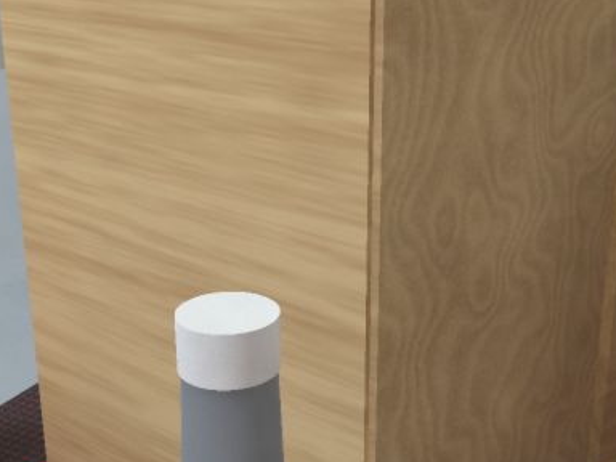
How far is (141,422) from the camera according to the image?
0.611m

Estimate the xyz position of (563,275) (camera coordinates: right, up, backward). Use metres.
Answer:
(0.163, -0.028, -0.619)

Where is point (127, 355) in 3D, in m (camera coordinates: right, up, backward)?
(-0.109, -0.075, -0.603)

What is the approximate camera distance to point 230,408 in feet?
0.909

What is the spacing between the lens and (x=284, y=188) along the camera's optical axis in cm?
47.9

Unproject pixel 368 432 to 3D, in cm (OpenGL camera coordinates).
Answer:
(3.0, -10.0, -48.9)

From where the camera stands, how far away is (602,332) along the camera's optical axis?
0.687 meters

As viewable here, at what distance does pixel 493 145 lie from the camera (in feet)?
1.687

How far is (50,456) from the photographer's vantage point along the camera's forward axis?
2.285 ft

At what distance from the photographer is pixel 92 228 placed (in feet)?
1.946

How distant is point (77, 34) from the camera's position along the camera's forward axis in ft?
1.819

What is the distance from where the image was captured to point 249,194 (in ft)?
1.628
